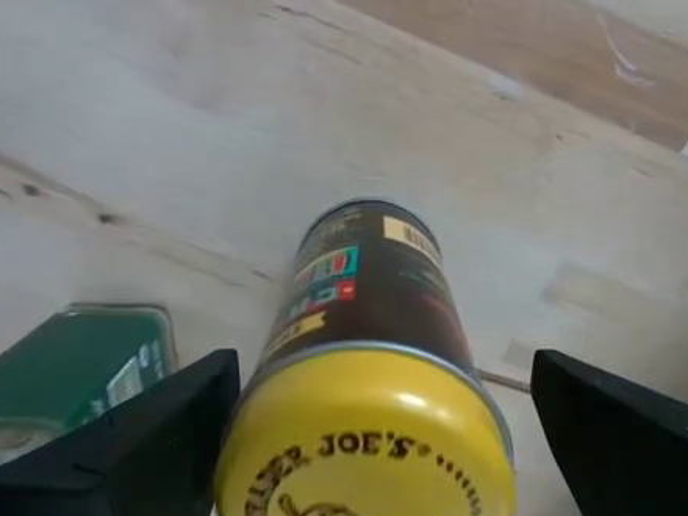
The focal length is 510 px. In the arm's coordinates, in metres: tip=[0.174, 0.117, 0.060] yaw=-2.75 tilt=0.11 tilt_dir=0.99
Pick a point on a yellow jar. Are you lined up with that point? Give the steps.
Yellow jar: at (371, 313)
Going straight down, the gripper lands at: (388, 370)
Gap right in the picture ≈ -0.004 m
Gap up in the picture ≈ 0.020 m
Picture right, in the arm's axes = (cos(yaw), sin(yaw)) = (cos(-2.75), sin(-2.75)) = (-0.924, -0.382)
Picture up, in the arm's axes = (-sin(yaw), cos(yaw)) = (0.382, -0.924)
Move = gap right × picture right + gap up × picture up = -0.004 × (-0.924, -0.382) + 0.020 × (0.382, -0.924) = (0.011, -0.017) m
New position = tip + move = (0.174, 0.117) + (0.011, -0.017) = (0.185, 0.100) m
Distance to move = √(0.011² + (-0.017)²) = 0.02025 m
Lined up (within 0.02 m)? 0.02025 ≥ 0.02, so no
